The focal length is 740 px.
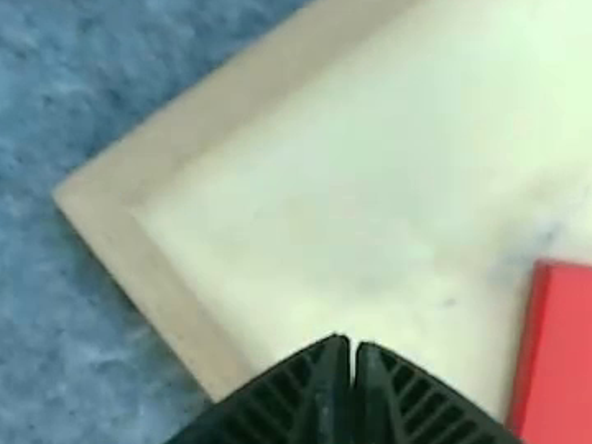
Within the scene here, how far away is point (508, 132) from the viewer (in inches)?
5.15

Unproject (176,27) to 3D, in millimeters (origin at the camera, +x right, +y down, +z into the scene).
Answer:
(-21, -35, 136)

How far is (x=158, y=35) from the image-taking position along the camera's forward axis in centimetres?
13.6

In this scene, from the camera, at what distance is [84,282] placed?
0.465ft

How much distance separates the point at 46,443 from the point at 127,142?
0.059 meters

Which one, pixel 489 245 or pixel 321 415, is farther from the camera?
pixel 489 245

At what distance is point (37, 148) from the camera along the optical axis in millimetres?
140

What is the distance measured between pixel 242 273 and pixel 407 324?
0.103ft

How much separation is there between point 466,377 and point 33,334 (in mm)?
79

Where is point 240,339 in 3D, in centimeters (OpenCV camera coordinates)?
(-1.0, 2.1, 13.7)

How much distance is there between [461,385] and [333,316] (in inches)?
1.08

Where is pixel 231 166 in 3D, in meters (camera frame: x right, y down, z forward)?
(-0.011, -0.010, 0.135)

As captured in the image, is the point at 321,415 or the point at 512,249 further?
the point at 512,249

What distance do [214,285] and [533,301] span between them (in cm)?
5.8

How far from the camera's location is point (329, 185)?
13.4 centimetres

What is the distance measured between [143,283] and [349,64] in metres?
0.052

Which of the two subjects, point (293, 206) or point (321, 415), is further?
point (293, 206)

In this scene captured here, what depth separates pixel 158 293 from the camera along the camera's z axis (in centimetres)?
13.2

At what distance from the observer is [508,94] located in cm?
13.0

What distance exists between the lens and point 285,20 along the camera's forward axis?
0.134 meters

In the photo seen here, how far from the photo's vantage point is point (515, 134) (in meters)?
0.131
